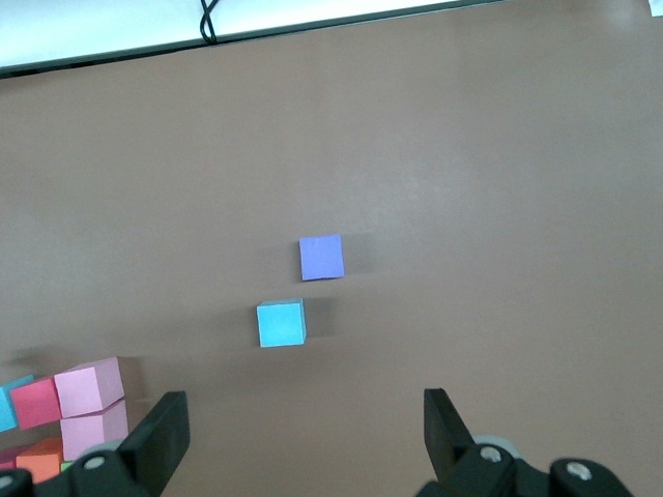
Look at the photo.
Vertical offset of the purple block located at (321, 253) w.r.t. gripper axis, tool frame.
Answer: Up by 0.4in
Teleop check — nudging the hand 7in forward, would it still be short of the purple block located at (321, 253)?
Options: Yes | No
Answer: Yes
